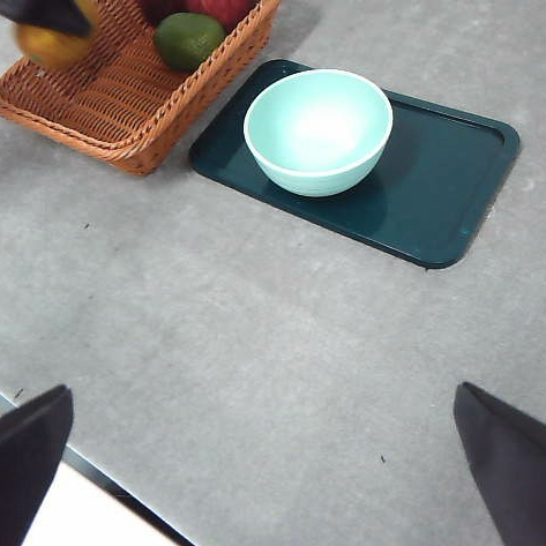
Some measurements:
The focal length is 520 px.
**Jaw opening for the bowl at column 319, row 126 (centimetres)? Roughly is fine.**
12

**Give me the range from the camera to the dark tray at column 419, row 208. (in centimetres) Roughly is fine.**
43

